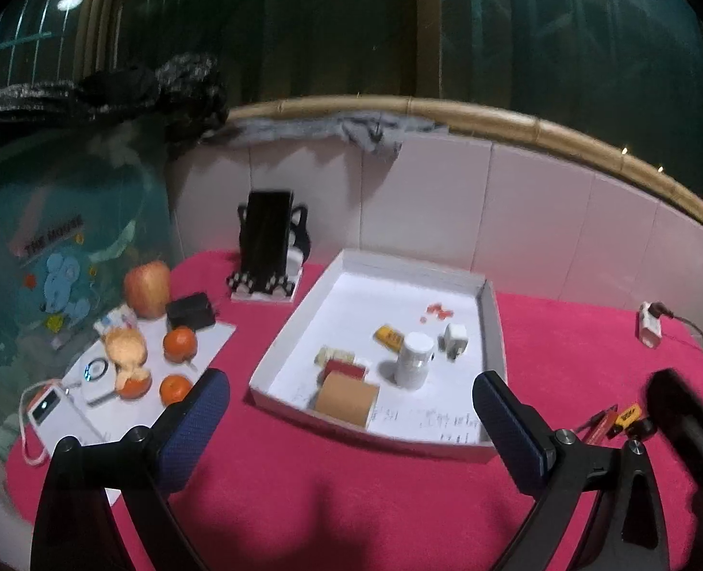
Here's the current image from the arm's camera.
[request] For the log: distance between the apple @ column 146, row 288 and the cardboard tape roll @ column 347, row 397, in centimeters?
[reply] 32.2cm
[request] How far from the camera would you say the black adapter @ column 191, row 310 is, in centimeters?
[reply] 35.3cm
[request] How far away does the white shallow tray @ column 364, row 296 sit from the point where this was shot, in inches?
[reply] 18.1in
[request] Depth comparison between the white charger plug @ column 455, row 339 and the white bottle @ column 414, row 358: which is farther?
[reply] the white charger plug
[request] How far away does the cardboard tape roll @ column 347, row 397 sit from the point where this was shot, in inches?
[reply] 9.7in
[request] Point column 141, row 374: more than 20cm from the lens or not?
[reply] yes
